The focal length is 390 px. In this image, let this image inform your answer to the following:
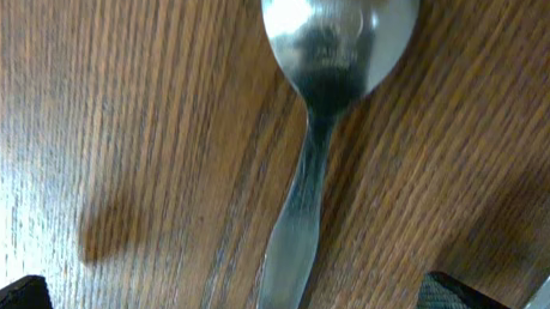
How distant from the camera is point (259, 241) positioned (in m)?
0.10

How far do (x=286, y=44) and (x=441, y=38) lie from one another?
1.32 inches

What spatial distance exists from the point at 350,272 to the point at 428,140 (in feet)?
0.13

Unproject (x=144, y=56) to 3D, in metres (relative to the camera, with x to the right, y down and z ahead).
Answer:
(-0.028, -0.021, 0.082)

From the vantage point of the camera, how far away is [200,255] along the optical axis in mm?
100

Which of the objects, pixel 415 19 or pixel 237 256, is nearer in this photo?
pixel 415 19

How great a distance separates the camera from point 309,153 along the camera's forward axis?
0.09 m

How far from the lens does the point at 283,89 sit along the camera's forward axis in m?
0.09

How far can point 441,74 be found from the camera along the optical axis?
8.6 cm

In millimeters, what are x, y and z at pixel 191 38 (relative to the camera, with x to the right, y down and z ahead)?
(-18, -24, 81)

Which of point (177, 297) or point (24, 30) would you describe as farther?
point (177, 297)

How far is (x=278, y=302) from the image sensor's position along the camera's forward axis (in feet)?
0.35

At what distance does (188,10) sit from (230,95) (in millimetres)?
20

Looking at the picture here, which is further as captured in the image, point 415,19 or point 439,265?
point 439,265

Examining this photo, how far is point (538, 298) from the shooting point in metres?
0.11

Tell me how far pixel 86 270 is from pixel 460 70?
104 millimetres

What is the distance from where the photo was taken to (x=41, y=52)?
8.0cm

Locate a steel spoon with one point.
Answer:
(333,49)
